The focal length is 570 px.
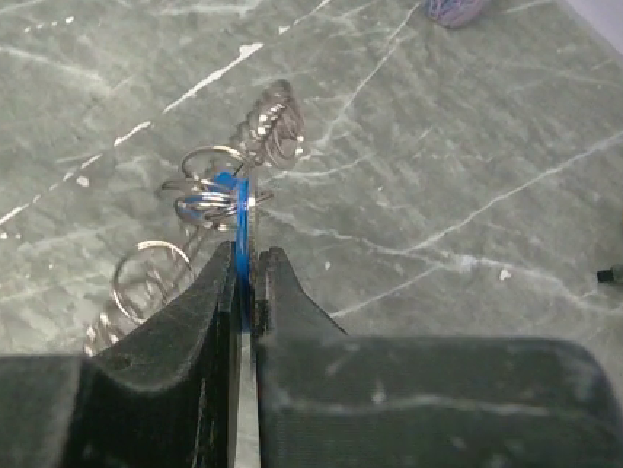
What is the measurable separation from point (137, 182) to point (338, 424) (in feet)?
1.241

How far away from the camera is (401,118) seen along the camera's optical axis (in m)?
0.461

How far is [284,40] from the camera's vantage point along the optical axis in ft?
1.482

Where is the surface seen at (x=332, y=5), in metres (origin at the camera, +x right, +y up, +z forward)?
(0.018, 0.194, 0.474)

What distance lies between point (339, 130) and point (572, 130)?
0.712ft

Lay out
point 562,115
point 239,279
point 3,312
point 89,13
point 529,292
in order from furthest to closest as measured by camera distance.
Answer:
1. point 562,115
2. point 529,292
3. point 89,13
4. point 3,312
5. point 239,279

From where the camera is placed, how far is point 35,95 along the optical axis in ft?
1.257

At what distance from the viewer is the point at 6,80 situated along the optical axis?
380mm

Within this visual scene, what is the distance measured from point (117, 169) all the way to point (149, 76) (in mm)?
78

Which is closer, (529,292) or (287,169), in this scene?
(287,169)

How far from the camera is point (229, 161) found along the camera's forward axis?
412mm

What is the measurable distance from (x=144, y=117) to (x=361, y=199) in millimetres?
170

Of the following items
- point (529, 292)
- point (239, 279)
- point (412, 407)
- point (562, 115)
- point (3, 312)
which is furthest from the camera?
point (562, 115)

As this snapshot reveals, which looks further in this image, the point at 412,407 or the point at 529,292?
the point at 529,292

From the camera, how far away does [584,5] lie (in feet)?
1.834

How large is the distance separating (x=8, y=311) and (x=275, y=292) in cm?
30.1

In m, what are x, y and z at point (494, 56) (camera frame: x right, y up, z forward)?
(0.162, 0.158, 0.507)

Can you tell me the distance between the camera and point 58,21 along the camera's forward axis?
1.319 ft

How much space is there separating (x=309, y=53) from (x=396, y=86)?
77 mm

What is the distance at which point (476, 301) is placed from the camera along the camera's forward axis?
436 mm

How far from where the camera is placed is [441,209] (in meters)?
0.449

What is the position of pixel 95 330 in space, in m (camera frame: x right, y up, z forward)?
(-0.135, -0.060, 0.356)

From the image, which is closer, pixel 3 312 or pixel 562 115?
pixel 3 312
